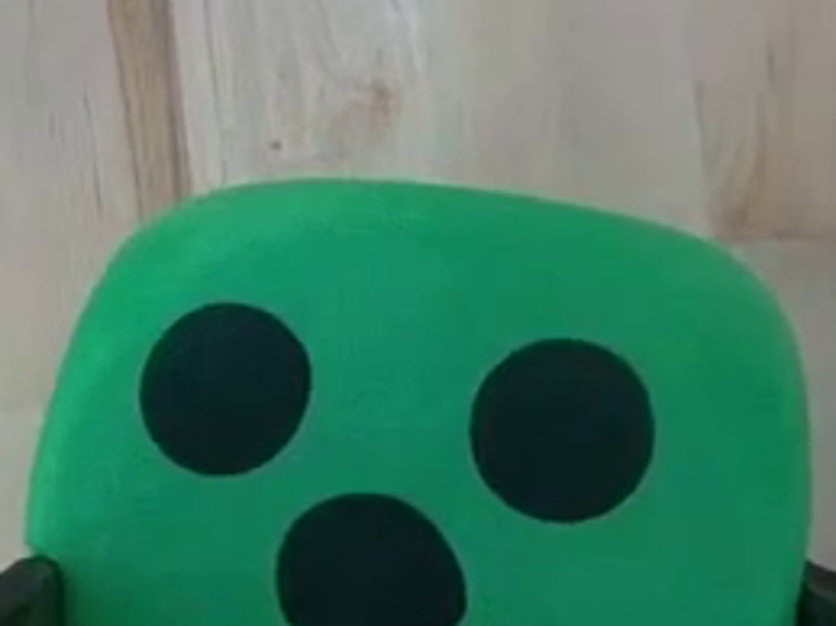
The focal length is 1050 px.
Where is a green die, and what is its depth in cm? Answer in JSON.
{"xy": [411, 582], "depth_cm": 9.9}
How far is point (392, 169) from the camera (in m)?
0.18
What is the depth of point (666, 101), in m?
0.18
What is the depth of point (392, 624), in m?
0.10
